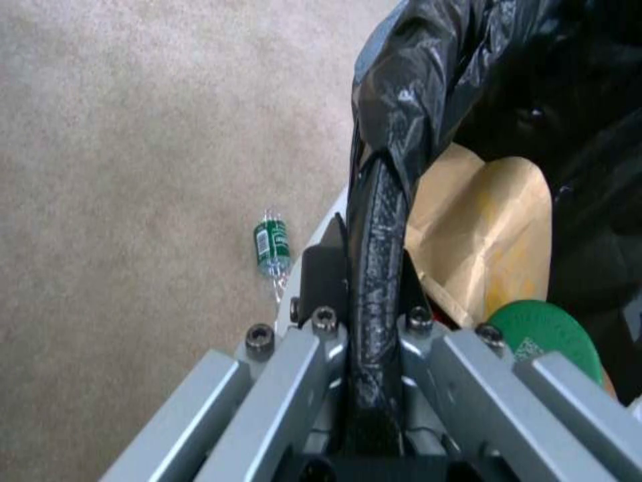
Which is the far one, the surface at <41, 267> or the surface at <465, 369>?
the surface at <41, 267>
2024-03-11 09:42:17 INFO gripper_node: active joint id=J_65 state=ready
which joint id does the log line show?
the log line shows joint id J_65.
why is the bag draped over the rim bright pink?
the bag isn't pink, it's black.
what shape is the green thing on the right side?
it looks round, like a disc or a lid.
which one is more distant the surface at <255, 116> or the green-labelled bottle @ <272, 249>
the surface at <255, 116>
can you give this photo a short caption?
gripper at a lined trash bin
